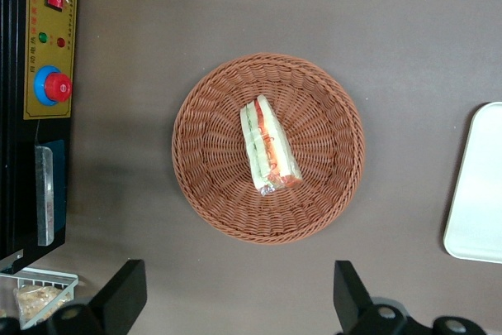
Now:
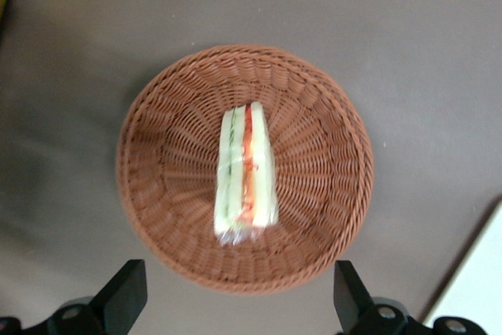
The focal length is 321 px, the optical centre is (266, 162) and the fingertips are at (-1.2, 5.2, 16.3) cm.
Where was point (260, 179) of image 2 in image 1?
[277, 145]
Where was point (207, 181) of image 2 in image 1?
[242, 165]
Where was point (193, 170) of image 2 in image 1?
[230, 160]
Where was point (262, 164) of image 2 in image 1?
[276, 135]
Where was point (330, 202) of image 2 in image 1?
[338, 154]
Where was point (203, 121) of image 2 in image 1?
[227, 121]
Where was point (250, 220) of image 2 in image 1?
[278, 174]
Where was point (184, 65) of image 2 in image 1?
[203, 84]
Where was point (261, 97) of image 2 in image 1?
[263, 91]
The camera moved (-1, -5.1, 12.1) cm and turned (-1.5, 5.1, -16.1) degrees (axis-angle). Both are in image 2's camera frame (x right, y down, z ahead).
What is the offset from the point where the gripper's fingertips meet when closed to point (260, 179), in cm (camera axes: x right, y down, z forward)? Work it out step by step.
In image 1: (277, 145)
Lens distortion: small
Without the rotation = (277, 145) rotated by (1.5, -5.1, 16.1) degrees = (254, 136)
Disparity in y = 136 − 179 = -43 px
Pixels from centre = 136 − 162 = -26 px
Depth = (focal length × move down − pixels from centre × move ahead) ÷ disparity = (321 × (-5.1) − (-26) × 12.1) ÷ (-43) = (-1637.1 − (-314.6)) ÷ (-43) = -1322.5 ÷ (-43) = 30.8 cm
Right of the camera = (x − centre x) × depth ÷ focal length = (260 − 266) × 30.8 ÷ 321 = -0.6 cm
Down from the camera = (y − centre y) × depth ÷ focal length = (179 − 162) × 30.8 ÷ 321 = 1.6 cm
Offset = (right, down, depth) − fingertips = (-0.6, 1.6, 30.8) − (-1.2, 5.2, 16.3) = (0.6, -3.6, 14.5) cm
Is that point where the fingertips would close? no
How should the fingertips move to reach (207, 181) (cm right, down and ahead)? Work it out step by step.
In image 1: (242, 165)
Lens distortion: small
Without the rotation = (242, 165) rotated by (1.5, -5.1, 16.1) degrees = (215, 146)
Disparity in y = 146 − 181 = -35 px
Pixels from centre = 146 − 162 = -16 px
Depth = (focal length × move down − pixels from centre × move ahead) ÷ disparity = (321 × (-5.1) − (-16) × 12.1) ÷ (-35) = (-1637.1 − (-193.6)) ÷ (-35) = -1443.5 ÷ (-35) = 41.2 cm
Right of the camera = (x − centre x) × depth ÷ focal length = (207 − 266) × 41.2 ÷ 321 = -7.6 cm
Down from the camera = (y − centre y) × depth ÷ focal length = (181 − 162) × 41.2 ÷ 321 = 2.4 cm
Offset = (right, down, depth) − fingertips = (-7.6, 2.4, 41.2) − (-1.2, 5.2, 16.3) = (-6.4, -2.8, 24.9) cm
Is that point where the fingertips would close? no
